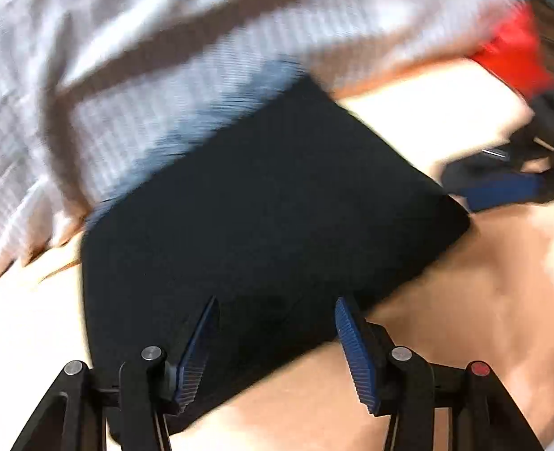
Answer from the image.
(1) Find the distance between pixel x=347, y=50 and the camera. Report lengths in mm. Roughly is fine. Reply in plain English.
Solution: Around 230 millimeters.
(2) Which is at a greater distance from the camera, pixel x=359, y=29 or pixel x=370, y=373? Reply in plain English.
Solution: Pixel x=359, y=29 is deeper.
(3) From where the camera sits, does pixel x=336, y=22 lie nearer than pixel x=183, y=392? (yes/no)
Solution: No
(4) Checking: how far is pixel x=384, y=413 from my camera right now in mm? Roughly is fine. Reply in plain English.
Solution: Its depth is about 63 millimeters.
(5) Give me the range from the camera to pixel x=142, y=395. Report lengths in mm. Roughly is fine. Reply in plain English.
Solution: About 58 millimeters.
